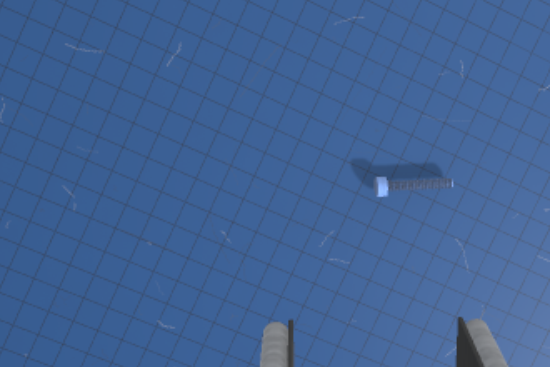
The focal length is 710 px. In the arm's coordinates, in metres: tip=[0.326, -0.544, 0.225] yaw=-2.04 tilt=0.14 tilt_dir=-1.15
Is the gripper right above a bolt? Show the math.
Bolt: at (409, 186)
Where the gripper would land: (271, 117)
Offset right in the picture ≈ 0.079 m
Offset up in the picture ≈ -0.041 m
Picture right, in the arm's axes = (cos(yaw), sin(yaw)) = (cos(-2.04), sin(-2.04)) = (-0.452, -0.892)
Picture up, in the arm's axes = (-sin(yaw), cos(yaw)) = (0.892, -0.452)
Move = offset right × picture right + offset up × picture up = 0.079 × (-0.452, -0.892) + (-0.041) × (0.892, -0.452) = (-0.072, -0.052) m
Target = tip + move = (0.326, -0.544) + (-0.072, -0.052) = (0.254, -0.596) m
Distance to move = √((-0.072)² + (-0.052)²) = 0.089 m
Lined up (within 0.02 m)? 0.089 ≥ 0.02, so no
